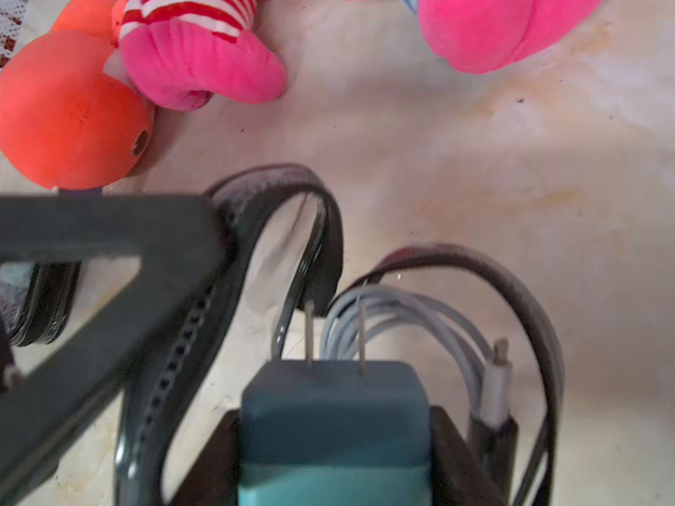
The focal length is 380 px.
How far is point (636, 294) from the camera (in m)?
0.150
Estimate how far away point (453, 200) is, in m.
0.194
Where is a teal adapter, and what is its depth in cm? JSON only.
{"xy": [334, 479], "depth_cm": 7.6}
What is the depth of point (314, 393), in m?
0.079
